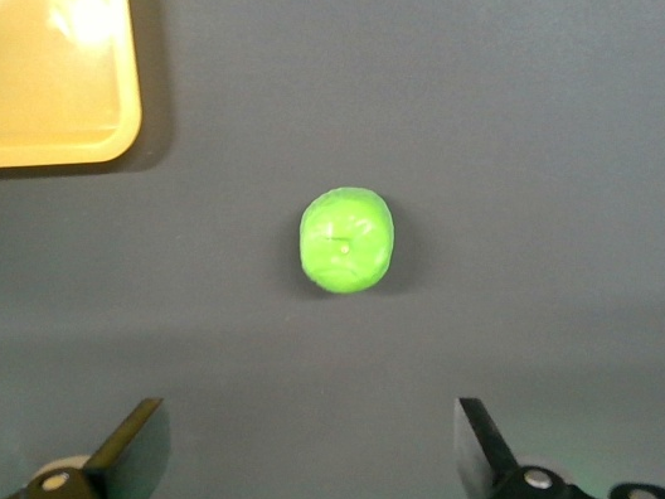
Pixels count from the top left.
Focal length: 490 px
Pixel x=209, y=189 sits 15.3 in from the camera.
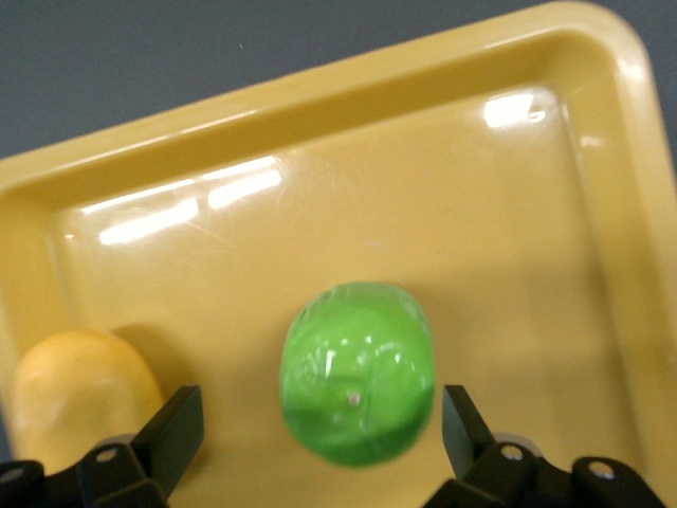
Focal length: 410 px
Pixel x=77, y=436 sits 6.6 in from the camera.
